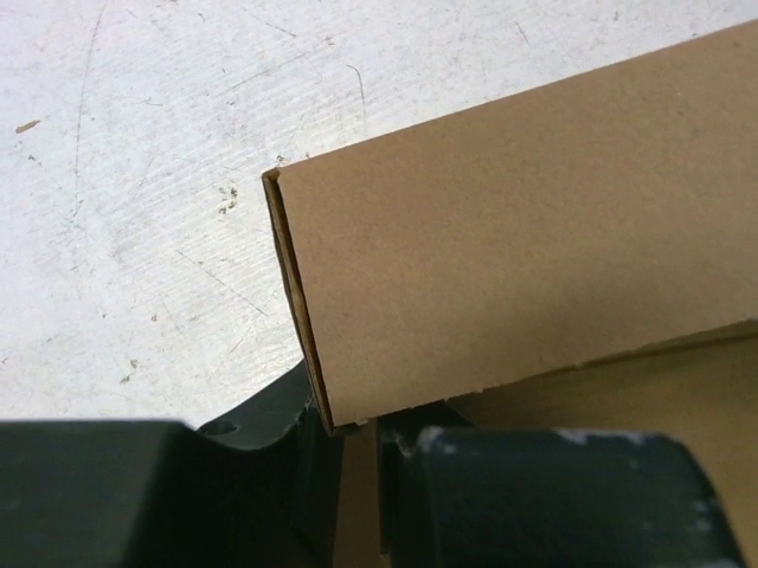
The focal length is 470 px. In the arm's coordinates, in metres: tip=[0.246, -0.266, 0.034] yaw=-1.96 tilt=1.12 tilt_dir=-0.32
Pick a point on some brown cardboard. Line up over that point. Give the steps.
Brown cardboard: at (564, 224)
Going straight down, the gripper lands at: (360, 342)
Gap right in the picture ~ 0.048 m
Gap up in the picture ~ 0.013 m
Picture right, in the arm's axes = (cos(yaw), sin(yaw)) = (cos(-1.96), sin(-1.96)) = (-0.379, -0.925)
Picture up, in the arm's axes = (-sin(yaw), cos(yaw)) = (0.925, -0.379)
Move = gap right * picture right + gap up * picture up = 0.048 * (-0.379, -0.925) + 0.013 * (0.925, -0.379) = (-0.006, -0.049) m
New position = tip + move = (0.246, -0.266) + (-0.006, -0.049) = (0.240, -0.315) m
Length of the move = sqrt((-0.006)**2 + (-0.049)**2) = 0.049 m
Lined up already (within 0.02 m)? 0.049 >= 0.02, so no
